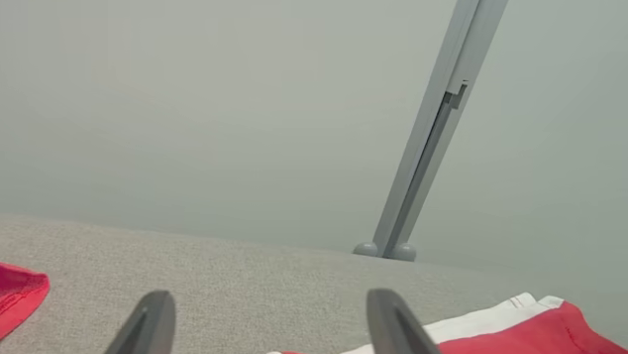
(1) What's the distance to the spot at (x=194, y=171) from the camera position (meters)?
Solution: Roughly 0.693 meters from the viewpoint.
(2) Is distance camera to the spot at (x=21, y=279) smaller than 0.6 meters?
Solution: Yes.
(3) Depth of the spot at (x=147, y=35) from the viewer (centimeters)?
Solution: Estimated at 61.0 centimeters.
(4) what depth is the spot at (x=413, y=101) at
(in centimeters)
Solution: 71.8 centimeters.
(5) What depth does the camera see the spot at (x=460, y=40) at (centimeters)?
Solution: About 70.2 centimeters.
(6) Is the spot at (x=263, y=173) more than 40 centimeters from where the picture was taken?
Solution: Yes.
